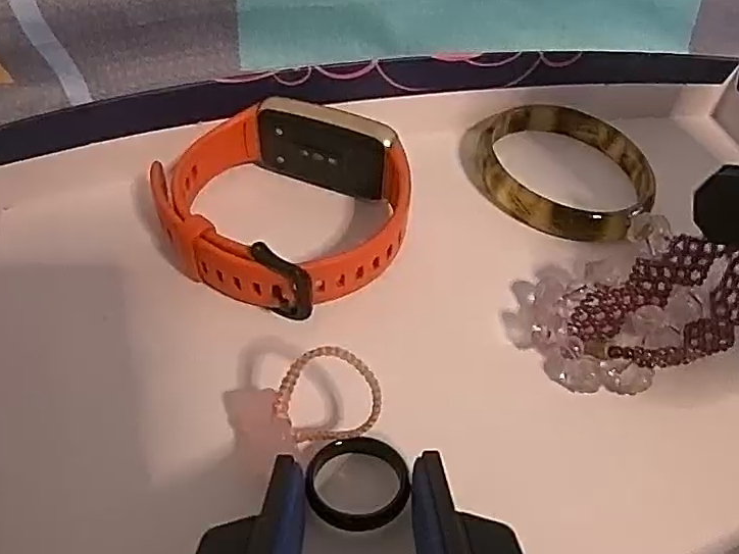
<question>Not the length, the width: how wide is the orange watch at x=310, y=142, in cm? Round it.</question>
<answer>7 cm</answer>
